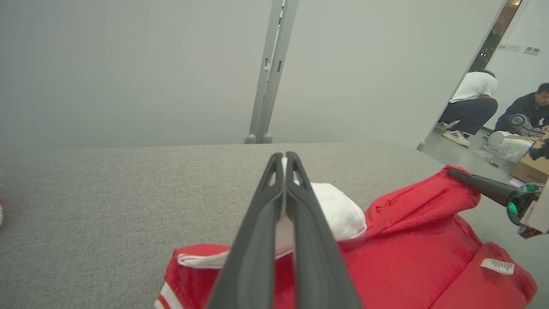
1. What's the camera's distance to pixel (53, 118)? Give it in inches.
About 19 inches from the camera.
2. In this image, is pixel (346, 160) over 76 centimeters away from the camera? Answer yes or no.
no
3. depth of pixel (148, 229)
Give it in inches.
About 8 inches.
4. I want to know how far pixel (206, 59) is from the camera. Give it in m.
The depth is 0.57 meters.
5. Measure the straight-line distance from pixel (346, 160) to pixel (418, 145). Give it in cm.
roughly 106 centimeters
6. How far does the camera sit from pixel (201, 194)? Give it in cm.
Somewhere near 27 centimeters.
